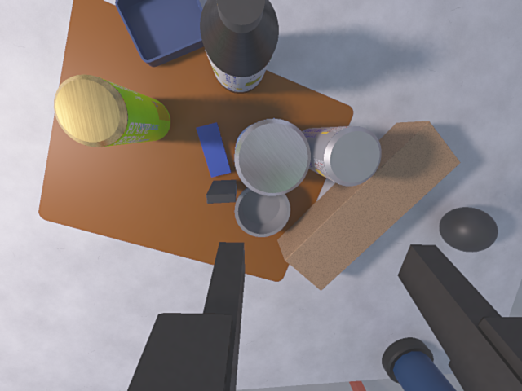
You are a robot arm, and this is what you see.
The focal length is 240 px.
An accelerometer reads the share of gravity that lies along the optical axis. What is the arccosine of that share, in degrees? 16
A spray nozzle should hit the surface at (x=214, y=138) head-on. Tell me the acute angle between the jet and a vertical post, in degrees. 0
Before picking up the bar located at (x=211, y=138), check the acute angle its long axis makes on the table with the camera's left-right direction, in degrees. 76
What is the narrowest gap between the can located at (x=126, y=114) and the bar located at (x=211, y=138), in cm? 3.3
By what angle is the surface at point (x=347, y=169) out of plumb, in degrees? 90
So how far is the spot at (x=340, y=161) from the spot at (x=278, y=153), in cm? 5.6
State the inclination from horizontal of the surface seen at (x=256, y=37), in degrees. 60
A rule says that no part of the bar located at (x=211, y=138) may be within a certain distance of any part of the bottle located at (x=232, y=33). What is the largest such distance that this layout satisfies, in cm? 4.3
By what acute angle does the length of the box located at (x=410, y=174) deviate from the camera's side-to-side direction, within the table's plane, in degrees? 46
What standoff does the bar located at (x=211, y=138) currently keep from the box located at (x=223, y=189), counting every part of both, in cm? 0.6
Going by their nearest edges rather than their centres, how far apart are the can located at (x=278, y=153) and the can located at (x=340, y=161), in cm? 0.5
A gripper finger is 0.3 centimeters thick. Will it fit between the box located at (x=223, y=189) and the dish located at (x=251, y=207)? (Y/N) Y
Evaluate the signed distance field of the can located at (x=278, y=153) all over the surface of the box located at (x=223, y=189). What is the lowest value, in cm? 1.8
